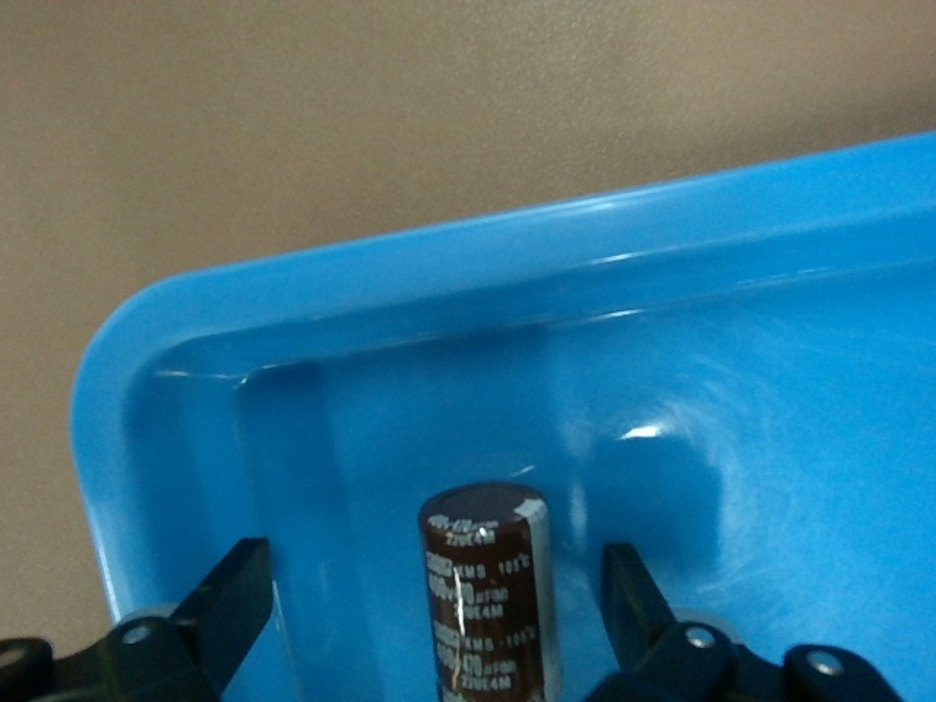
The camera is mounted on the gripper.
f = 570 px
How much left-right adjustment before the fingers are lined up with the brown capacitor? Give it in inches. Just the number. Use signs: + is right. 0.5
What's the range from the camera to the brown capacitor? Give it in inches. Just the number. 4.6
